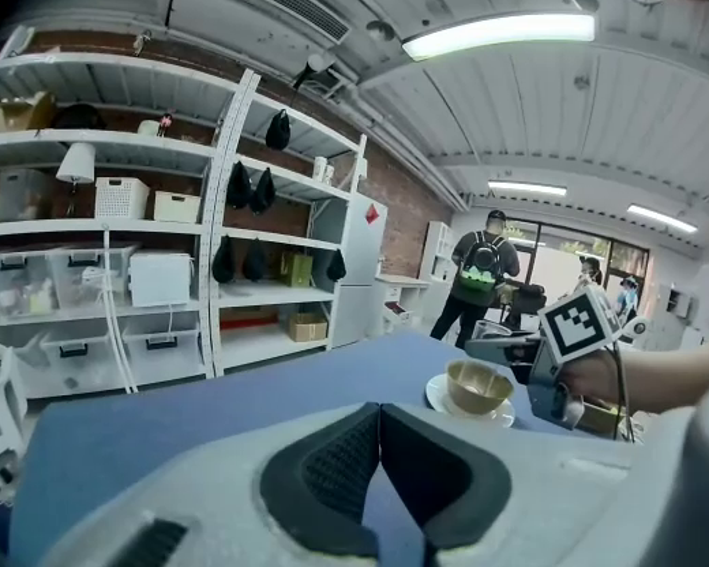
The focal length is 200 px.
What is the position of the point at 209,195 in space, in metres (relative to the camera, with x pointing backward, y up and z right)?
(-0.976, 0.481, -0.781)

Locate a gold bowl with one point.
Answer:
(476, 387)

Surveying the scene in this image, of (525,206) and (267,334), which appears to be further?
(525,206)

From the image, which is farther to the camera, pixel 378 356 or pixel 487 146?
pixel 487 146

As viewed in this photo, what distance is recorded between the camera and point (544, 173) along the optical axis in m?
2.291

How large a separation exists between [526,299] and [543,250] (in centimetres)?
205.5

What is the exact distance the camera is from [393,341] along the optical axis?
504 mm

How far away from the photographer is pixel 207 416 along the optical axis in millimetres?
189

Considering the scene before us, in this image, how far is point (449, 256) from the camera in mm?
4327

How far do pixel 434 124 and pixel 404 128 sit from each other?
452 millimetres

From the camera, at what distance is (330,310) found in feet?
6.142

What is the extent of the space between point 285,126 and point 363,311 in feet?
5.670

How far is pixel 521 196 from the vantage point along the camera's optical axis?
11.090ft

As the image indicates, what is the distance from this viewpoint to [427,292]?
330.9 cm

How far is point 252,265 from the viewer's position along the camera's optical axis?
47.19 inches

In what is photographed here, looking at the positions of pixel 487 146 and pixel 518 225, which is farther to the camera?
pixel 518 225

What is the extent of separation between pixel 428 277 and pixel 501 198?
2.539 metres

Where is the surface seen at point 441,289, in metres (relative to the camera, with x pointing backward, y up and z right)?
(-3.236, -0.086, 1.432)
